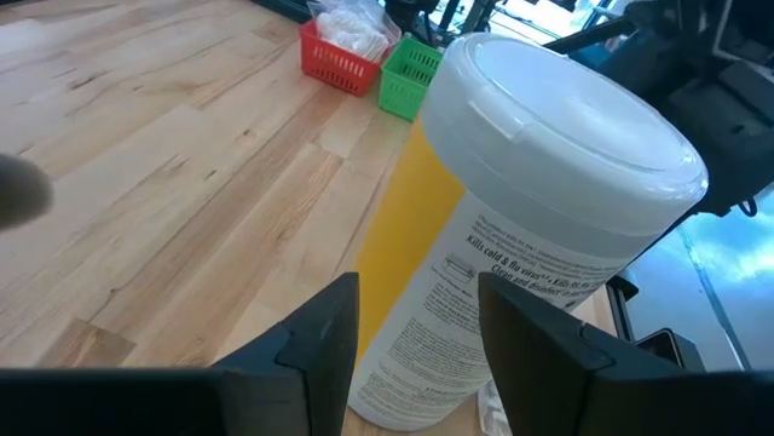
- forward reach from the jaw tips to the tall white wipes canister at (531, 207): 2.0 cm
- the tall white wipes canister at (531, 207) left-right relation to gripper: right
